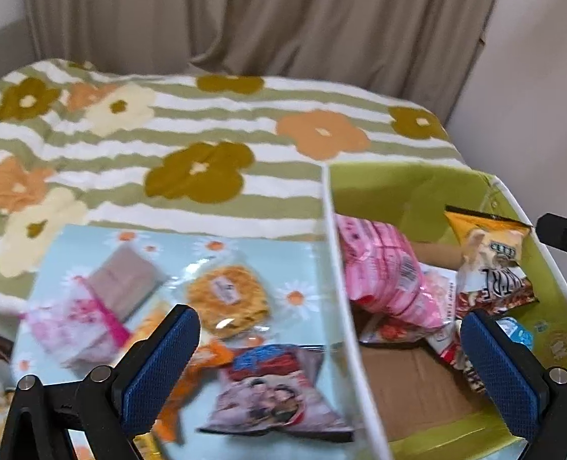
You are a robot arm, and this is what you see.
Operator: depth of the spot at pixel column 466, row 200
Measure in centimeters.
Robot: around 38cm
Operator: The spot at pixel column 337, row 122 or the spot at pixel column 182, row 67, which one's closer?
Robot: the spot at pixel column 337, row 122
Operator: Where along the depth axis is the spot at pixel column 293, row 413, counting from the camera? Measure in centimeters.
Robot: around 21cm
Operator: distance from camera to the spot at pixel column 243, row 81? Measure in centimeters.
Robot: around 112cm
